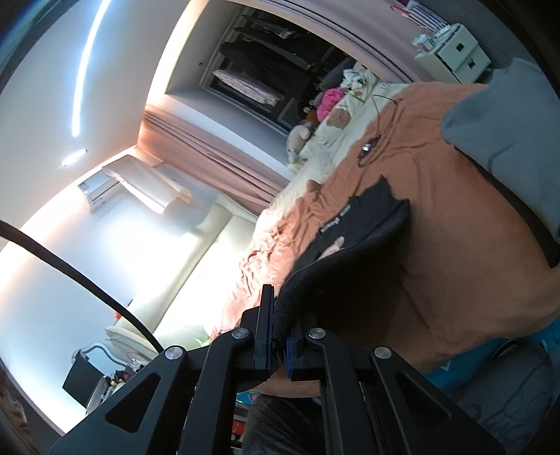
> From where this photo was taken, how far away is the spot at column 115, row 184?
176.4cm
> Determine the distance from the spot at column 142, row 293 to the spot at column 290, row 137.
177.4cm
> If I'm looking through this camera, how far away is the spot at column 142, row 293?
142.6cm
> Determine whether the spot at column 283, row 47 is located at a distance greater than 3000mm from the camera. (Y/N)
N
